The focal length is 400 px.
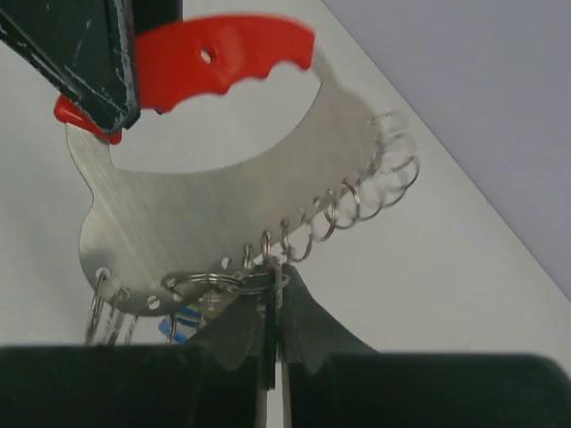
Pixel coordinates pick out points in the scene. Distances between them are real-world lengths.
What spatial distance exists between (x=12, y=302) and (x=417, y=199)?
0.520 m

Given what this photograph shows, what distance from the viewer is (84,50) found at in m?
0.112

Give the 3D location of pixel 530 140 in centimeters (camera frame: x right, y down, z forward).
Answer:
(36.4, -11.0, 60.6)

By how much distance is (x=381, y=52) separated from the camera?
726 mm

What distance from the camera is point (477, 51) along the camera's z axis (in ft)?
2.011

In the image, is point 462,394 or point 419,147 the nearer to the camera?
point 462,394

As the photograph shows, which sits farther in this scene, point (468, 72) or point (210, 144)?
point (468, 72)

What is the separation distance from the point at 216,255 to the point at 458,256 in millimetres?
530

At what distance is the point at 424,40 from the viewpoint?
2.174ft

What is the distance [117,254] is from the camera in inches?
4.98

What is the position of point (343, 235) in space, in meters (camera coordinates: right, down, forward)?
(0.075, 0.027, 0.519)

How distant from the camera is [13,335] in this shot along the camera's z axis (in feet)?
1.071

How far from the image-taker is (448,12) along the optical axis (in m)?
0.621

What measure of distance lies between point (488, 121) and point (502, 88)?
52 millimetres

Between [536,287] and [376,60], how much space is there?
0.468m

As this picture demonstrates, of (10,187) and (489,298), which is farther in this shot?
(489,298)

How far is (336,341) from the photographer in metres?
0.080
